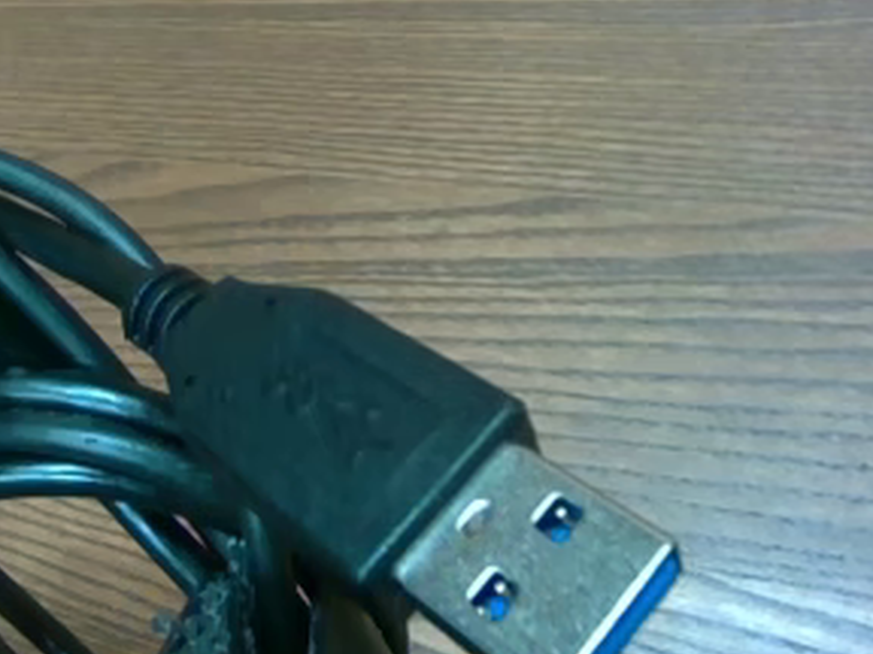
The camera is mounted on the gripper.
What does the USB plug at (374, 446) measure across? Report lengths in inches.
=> 0.9 inches.
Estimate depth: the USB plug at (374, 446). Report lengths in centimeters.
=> 8.6 centimeters.
